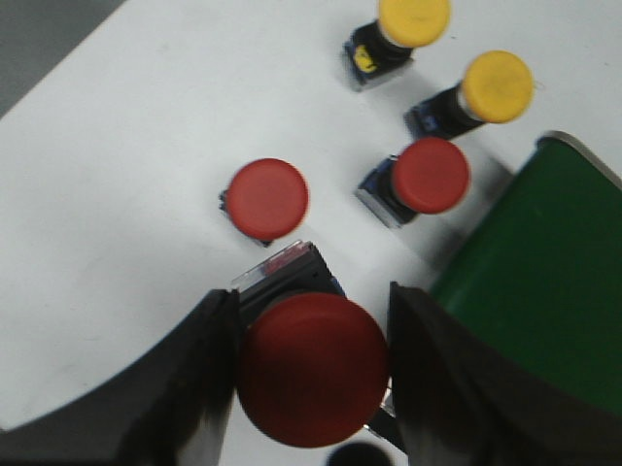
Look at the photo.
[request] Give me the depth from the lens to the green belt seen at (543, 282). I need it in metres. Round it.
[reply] 0.24 metres.
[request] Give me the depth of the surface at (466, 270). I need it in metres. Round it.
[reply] 0.24 metres.
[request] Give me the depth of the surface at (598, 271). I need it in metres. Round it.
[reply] 0.25 metres.
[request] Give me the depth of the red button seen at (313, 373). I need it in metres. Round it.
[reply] 0.11 metres.
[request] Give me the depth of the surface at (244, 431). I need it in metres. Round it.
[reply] 0.28 metres.
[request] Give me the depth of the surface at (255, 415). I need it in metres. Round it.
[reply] 0.11 metres.
